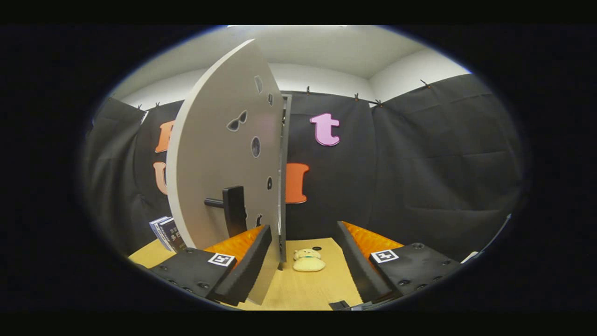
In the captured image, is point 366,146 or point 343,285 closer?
point 343,285

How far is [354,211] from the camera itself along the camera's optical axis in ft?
3.377

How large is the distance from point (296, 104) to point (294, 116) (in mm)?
113

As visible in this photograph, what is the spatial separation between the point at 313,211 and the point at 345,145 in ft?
1.820

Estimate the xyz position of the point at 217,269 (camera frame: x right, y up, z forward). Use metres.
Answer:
(-0.049, -0.063, 0.062)

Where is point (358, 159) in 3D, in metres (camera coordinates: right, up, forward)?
(0.393, 0.115, 1.018)

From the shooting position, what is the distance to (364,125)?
3.347 ft

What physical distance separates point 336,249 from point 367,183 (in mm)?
570

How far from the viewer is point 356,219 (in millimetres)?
1036

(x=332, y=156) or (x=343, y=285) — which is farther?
(x=332, y=156)

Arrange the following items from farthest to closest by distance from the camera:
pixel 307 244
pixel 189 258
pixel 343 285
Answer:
1. pixel 307 244
2. pixel 343 285
3. pixel 189 258

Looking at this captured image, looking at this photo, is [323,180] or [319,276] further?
[323,180]

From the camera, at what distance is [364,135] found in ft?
3.351

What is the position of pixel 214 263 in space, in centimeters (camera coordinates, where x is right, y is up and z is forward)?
(-5.4, -6.3, 6.6)

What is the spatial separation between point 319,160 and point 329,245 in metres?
0.651

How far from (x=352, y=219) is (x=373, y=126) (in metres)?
0.814

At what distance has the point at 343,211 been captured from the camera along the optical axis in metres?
1.018

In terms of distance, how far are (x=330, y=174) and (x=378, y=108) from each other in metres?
0.753

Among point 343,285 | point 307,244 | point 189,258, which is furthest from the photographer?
point 307,244

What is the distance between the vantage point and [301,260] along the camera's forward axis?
68.1cm

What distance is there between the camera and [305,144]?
3.145 feet

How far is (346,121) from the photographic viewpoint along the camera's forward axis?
1003mm

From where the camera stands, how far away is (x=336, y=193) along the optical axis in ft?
3.290
